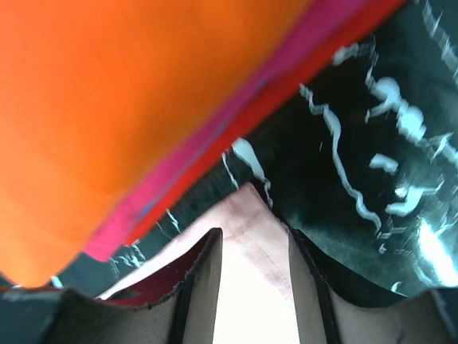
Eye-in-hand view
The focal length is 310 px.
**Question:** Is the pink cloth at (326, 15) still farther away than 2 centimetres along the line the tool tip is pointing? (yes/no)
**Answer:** no

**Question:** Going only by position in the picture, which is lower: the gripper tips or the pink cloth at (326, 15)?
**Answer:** the gripper tips

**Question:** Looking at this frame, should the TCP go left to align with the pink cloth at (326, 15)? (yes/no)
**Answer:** no

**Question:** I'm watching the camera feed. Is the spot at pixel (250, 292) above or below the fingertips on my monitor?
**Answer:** below

